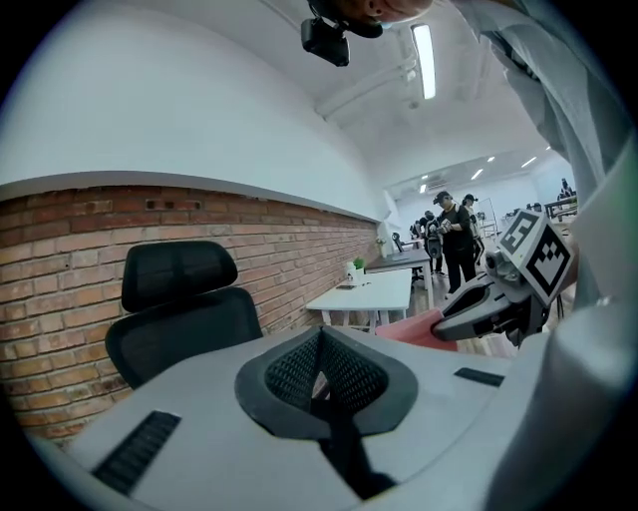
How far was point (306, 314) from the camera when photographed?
1030 millimetres

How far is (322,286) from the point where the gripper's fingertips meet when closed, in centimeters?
119.3

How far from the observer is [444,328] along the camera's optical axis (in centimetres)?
15.5

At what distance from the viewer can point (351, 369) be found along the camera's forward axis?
0.235 feet

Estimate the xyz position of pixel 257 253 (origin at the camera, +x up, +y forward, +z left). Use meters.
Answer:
(-0.008, 0.861, 0.385)

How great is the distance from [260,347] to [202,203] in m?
0.881

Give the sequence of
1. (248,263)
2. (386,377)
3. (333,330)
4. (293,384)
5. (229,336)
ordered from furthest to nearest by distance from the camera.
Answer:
(248,263), (229,336), (333,330), (293,384), (386,377)

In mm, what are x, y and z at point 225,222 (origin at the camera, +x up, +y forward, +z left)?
(165, 740, 531)

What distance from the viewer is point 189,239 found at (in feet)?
1.857

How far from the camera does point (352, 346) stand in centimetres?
7.6

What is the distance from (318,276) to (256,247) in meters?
0.598

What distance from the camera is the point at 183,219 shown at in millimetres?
557

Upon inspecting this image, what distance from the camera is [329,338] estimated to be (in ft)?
0.299

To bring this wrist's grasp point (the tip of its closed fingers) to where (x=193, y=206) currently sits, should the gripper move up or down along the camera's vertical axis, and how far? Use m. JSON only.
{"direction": "up", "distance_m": 0.285}

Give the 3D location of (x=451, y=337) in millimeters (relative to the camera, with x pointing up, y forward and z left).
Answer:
(-113, 143, -169)

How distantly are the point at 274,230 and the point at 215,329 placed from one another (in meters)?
0.712

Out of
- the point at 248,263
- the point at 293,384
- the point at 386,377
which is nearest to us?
the point at 386,377

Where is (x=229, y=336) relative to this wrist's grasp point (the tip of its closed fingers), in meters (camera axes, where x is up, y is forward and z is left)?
(-0.295, 0.398, 0.383)

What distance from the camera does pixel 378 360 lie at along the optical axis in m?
0.061

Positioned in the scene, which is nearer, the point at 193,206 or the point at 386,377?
the point at 386,377

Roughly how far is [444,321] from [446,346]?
0.118ft

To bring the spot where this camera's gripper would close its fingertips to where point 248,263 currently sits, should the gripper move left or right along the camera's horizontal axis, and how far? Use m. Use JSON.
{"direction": "left", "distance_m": 0.420}

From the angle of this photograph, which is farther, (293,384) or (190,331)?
(190,331)

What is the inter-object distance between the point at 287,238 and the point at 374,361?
1083 millimetres

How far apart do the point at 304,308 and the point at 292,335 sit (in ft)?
3.340

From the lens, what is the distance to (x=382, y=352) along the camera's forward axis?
67mm

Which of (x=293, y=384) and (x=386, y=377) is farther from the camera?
(x=293, y=384)
